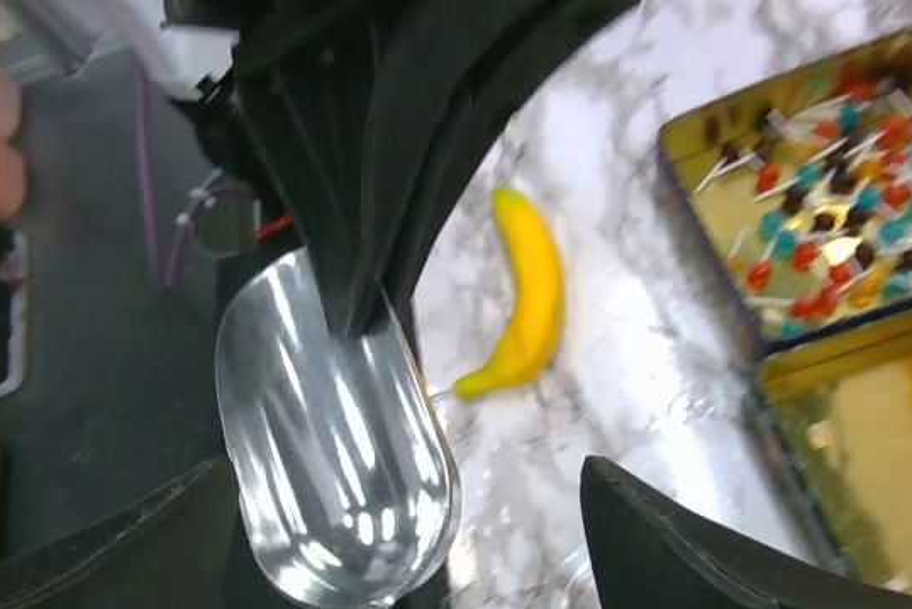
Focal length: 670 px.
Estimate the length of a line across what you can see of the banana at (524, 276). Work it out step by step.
Real size ≈ 12.6 cm
Endpoints: (502, 387), (537, 212)
Apparent size = sqrt((537 - 502)^2 + (387 - 212)^2) = 178 px
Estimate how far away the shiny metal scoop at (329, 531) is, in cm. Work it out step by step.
Real size ≈ 5.7 cm
Endpoints: (258, 559), (459, 481)
Apparent size = sqrt((459 - 258)^2 + (559 - 481)^2) = 216 px
Distance from the camera = focal length * real size / apparent size = 670 * 5.7 / 216 = 17.7 cm
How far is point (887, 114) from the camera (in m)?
0.435
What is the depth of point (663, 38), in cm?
52.1
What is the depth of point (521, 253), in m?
0.451
